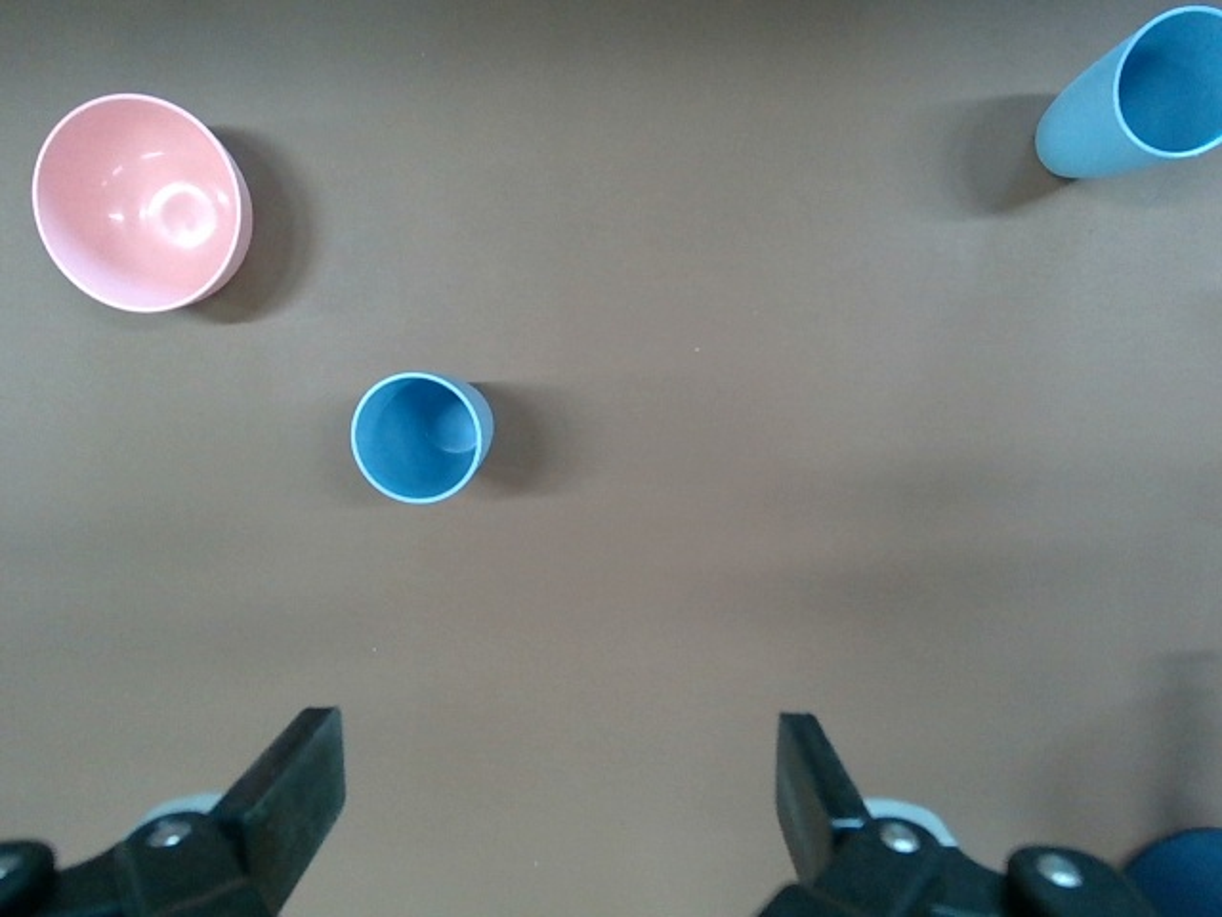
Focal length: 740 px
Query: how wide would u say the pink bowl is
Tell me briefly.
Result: The width across the pink bowl works out to 14.2 cm.
